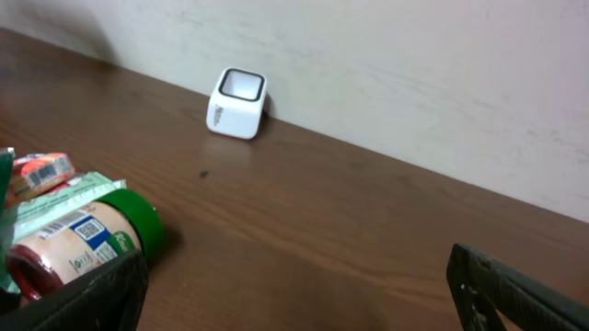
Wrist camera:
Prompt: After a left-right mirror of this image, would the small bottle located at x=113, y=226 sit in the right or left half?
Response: right

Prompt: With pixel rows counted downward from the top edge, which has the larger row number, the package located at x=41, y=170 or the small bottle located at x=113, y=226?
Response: the small bottle

